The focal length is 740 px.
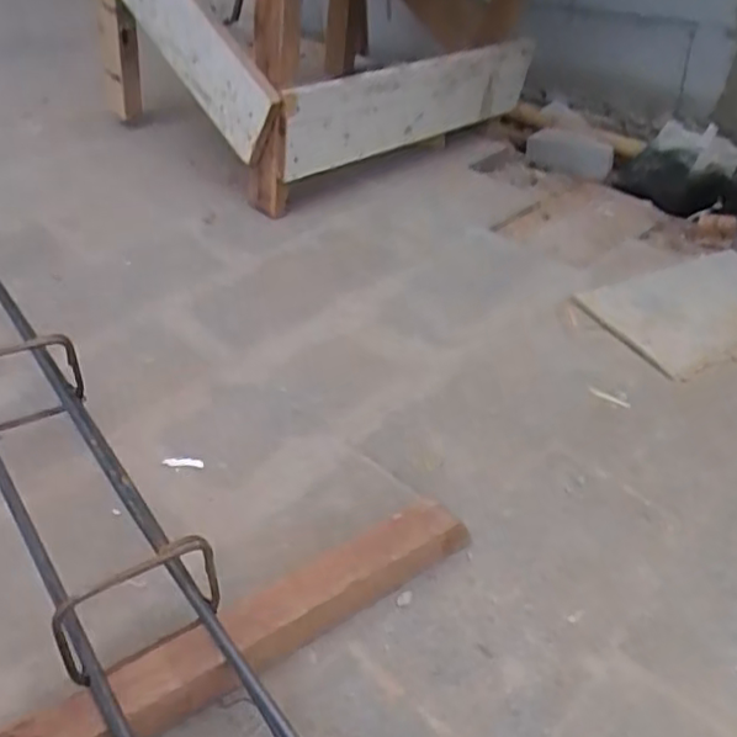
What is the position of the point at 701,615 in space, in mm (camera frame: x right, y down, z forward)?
(269, 199, 597)

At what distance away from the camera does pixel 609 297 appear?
2.989 feet

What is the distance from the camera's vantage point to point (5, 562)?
587 mm

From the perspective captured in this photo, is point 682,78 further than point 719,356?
Yes

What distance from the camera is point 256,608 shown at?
51.9 centimetres

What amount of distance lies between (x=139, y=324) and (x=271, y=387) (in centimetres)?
20.2

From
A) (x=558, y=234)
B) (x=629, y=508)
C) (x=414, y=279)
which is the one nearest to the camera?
(x=629, y=508)

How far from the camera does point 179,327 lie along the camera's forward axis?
33.47 inches

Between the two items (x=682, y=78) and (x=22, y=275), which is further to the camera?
(x=682, y=78)

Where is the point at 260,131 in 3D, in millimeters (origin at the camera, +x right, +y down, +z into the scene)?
(-141, -310, 968)

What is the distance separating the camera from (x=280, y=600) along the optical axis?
1.712 ft

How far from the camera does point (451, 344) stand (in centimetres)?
83.9

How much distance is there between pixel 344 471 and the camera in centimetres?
69.4

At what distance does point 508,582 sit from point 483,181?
0.756 metres

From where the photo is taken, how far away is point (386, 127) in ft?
3.596

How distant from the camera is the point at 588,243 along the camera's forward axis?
1.050 m

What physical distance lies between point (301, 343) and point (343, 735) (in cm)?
43.3

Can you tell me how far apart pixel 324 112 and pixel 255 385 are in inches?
16.52

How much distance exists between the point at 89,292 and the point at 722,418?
29.18 inches

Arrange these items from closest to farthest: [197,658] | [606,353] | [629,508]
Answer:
[197,658] → [629,508] → [606,353]

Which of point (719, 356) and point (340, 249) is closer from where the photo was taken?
point (719, 356)

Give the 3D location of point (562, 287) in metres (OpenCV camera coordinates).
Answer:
(0.251, -0.105, 0.959)

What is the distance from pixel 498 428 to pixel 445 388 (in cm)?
7.6
